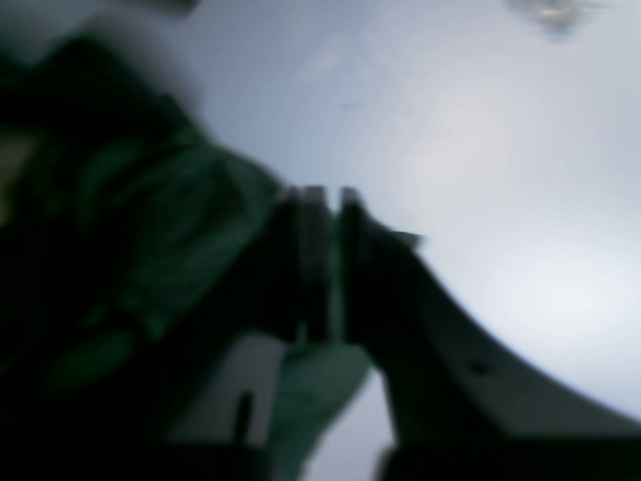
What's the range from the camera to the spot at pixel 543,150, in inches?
10.8 in
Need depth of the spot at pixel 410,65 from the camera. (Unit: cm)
26.7 cm
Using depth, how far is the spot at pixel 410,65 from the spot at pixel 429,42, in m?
0.026 m
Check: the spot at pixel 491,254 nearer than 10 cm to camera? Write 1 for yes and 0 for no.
0
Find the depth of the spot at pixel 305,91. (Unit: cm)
25.4 cm
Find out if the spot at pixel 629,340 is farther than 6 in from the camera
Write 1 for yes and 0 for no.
1
